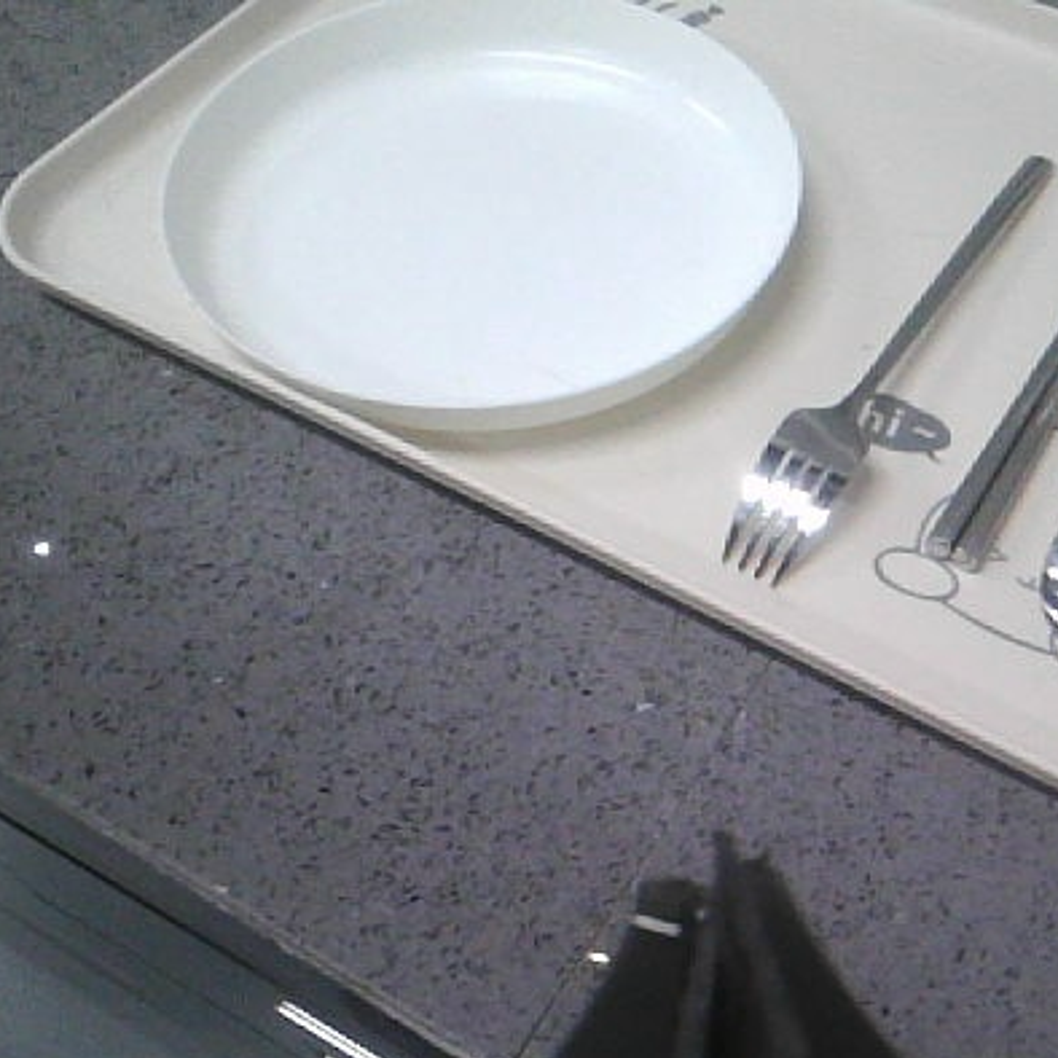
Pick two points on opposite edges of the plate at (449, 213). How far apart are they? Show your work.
Real span ≈ 18.2 cm
Edges: (162, 216), (796, 216)
Span in pixels = 796 - 162 = 634 px
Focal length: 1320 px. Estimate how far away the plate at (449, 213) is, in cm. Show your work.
Distance from the camera = focal length · real span / span in pixels = 1320 · 18.2 / 634 = 37.9 cm
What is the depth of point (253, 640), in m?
0.325
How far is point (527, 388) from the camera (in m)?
0.361
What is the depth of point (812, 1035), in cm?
8.5
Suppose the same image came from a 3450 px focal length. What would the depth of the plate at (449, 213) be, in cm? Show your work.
Distance from the camera = focal length · real span / span in pixels = 3450 · 18.2 / 634 = 99.0 cm
